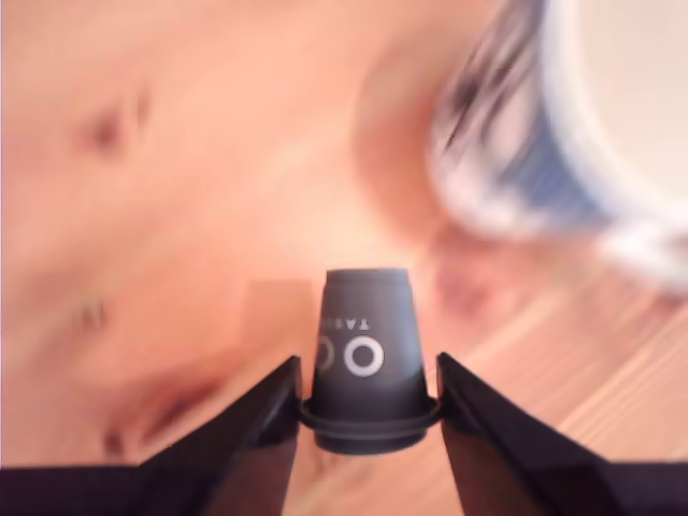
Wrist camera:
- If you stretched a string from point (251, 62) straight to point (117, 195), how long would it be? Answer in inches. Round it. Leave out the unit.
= 3
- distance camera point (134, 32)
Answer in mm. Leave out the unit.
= 176
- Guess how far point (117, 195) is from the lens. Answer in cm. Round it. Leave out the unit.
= 18
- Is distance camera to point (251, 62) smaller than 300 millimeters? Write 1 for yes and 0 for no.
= 1
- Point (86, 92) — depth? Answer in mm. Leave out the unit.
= 173
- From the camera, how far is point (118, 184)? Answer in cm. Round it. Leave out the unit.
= 18
